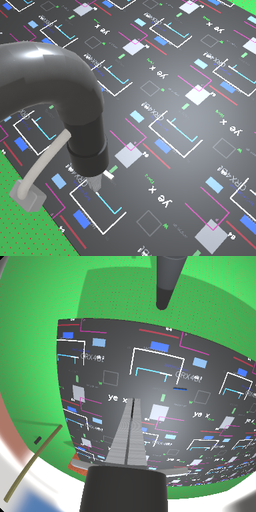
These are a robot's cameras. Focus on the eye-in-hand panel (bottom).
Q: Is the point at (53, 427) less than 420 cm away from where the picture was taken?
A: yes
